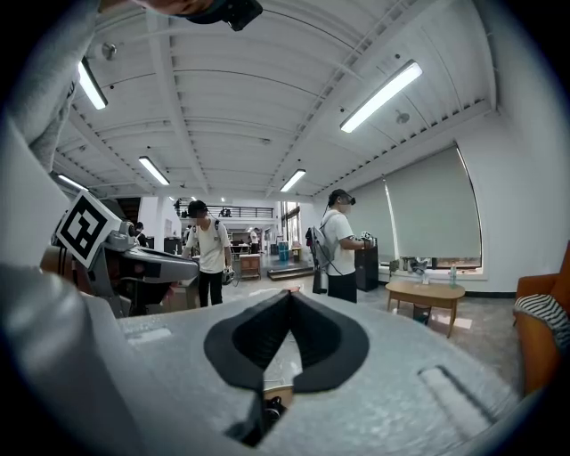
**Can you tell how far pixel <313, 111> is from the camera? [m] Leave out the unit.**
1.640

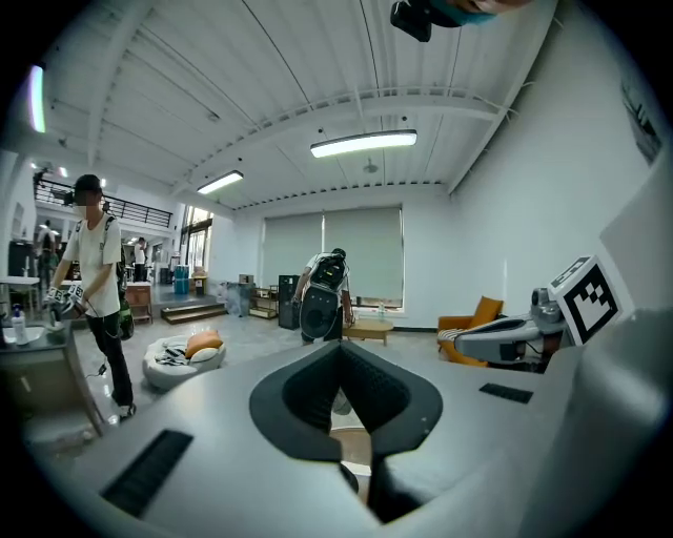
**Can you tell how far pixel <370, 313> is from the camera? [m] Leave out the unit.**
3.300

